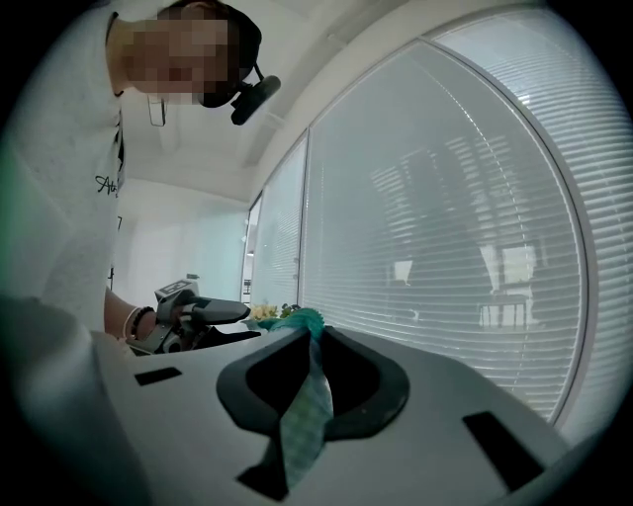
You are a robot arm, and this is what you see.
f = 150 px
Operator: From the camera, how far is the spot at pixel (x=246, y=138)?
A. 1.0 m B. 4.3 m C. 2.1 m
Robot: C
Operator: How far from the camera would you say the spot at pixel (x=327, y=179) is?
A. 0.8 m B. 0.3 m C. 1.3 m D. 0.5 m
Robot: A
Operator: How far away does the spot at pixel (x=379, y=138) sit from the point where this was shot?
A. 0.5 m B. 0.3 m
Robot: A
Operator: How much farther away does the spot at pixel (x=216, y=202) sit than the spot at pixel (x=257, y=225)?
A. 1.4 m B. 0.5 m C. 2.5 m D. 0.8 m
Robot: B
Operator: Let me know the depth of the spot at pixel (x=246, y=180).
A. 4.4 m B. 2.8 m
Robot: B
